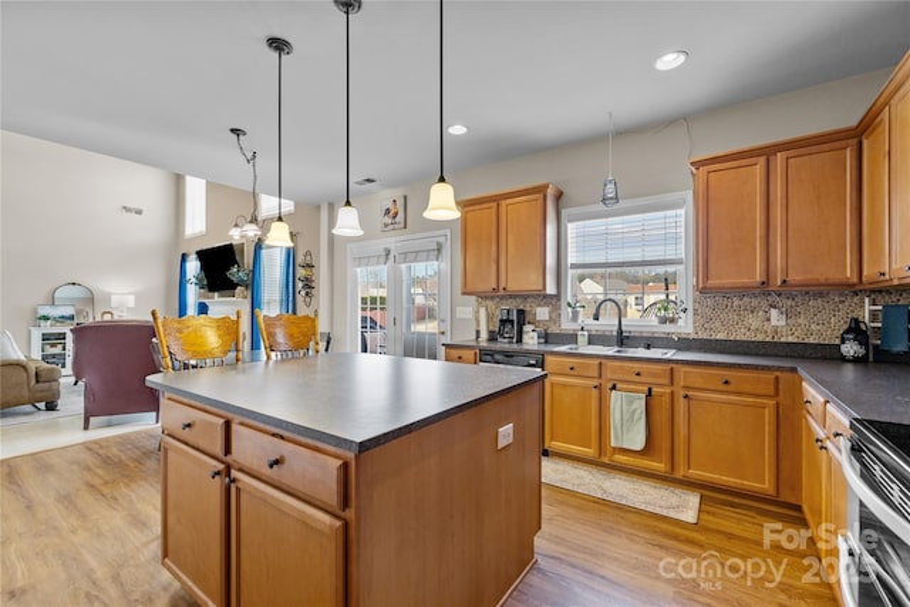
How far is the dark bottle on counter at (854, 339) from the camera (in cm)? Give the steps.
Edges: (854, 317), (854, 361)
Physical size ≈ 26.8 cm
Size in the image = 361 − 317 = 44 px
Focal length ≈ 410 px
Distance from the camera = focal length × physical size / size in the image = 410 × 26.8 / 44 = 249.7 cm
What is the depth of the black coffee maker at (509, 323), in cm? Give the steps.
Edges: (511, 307), (511, 342)
Physical size ≈ 33.3 cm
Size in the image = 342 − 307 = 35 px
Distance from the camera = focal length × physical size / size in the image = 410 × 33.3 / 35 = 390.1 cm
